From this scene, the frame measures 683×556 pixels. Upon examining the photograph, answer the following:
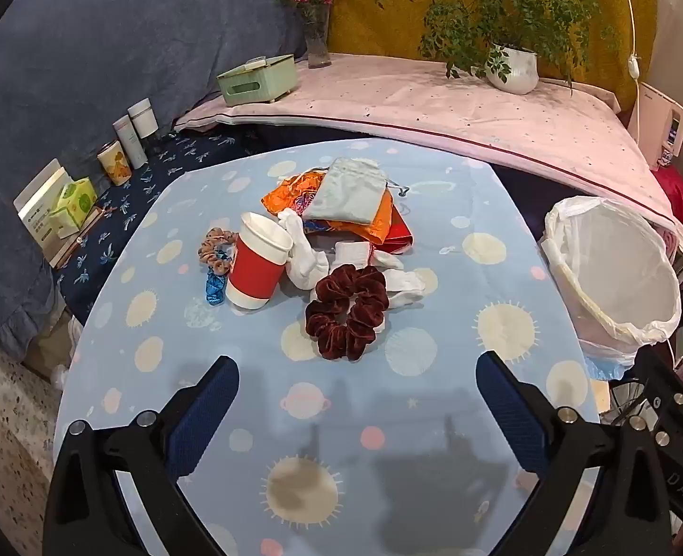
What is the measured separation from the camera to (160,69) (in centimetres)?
64.5

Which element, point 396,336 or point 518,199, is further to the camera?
point 518,199

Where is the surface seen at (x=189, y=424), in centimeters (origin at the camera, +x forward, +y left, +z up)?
(7.1, 4.6, -4.4)

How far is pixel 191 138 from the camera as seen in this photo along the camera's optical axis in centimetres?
80.4

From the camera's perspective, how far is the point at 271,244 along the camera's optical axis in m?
0.259

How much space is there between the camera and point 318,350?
0.873ft

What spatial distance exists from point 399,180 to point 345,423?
0.338m

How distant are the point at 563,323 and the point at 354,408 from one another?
224mm

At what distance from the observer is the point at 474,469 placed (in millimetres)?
175

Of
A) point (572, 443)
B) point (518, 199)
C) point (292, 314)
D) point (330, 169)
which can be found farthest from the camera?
point (518, 199)

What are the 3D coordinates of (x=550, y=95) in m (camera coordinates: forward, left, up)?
(0.585, -0.632, 0.555)

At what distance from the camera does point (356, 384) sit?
0.788 ft

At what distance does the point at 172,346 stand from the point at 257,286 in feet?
0.442

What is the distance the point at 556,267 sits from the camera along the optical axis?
0.262 metres

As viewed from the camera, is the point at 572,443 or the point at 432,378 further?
the point at 432,378

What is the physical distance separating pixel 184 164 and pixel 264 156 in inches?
12.47

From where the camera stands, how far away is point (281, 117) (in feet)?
1.938

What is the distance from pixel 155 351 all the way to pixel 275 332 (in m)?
0.160

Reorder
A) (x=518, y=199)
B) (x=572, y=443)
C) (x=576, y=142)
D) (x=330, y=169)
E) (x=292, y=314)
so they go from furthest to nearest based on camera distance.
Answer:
(x=518, y=199), (x=576, y=142), (x=330, y=169), (x=292, y=314), (x=572, y=443)

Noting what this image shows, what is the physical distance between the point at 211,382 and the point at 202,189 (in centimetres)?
52.0

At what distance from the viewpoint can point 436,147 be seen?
1.497ft

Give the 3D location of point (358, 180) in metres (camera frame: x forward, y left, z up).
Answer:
(0.311, -0.018, 0.107)

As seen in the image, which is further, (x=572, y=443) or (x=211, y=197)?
(x=211, y=197)
